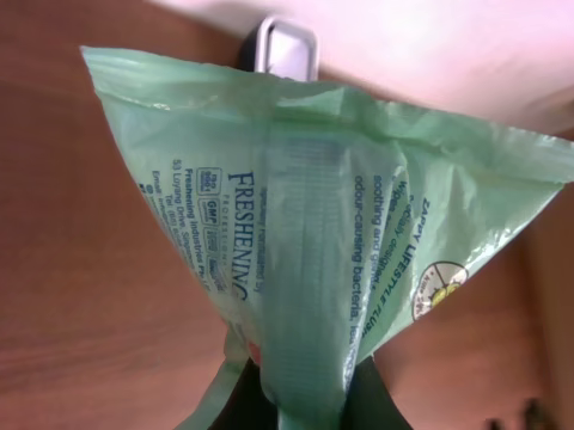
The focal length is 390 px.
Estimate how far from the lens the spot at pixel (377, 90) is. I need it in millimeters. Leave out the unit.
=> 684
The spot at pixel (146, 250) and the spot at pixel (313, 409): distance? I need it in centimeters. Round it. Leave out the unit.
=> 39
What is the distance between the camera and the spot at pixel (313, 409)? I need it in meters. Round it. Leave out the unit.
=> 0.07
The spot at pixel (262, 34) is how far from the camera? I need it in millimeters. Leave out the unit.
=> 462
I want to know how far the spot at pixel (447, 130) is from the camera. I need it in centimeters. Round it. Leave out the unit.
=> 9
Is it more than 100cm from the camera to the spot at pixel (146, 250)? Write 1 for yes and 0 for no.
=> 0
